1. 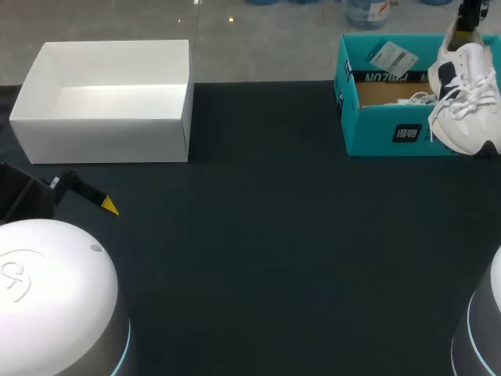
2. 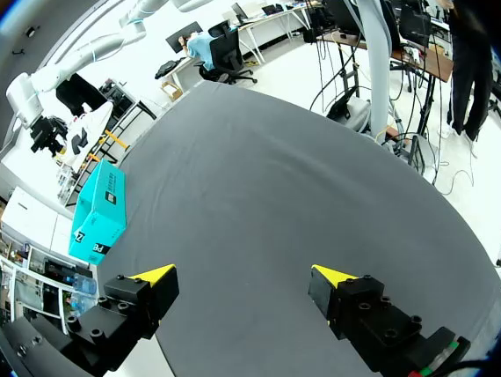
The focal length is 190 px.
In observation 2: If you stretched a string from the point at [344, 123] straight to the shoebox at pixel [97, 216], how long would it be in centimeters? Approx. 124.4 cm.
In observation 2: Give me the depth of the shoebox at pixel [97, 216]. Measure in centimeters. Approx. 45.8 cm.
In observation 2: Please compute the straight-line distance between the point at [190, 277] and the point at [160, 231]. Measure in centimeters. Approx. 17.7 cm.
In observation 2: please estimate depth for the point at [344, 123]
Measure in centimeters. Approx. 93.0 cm.
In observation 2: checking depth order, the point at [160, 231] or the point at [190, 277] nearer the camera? The point at [190, 277].
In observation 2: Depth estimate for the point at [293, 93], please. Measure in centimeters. Approx. 183.7 cm.
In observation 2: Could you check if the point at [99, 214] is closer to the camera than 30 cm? No.
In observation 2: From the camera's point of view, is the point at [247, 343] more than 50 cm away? No.
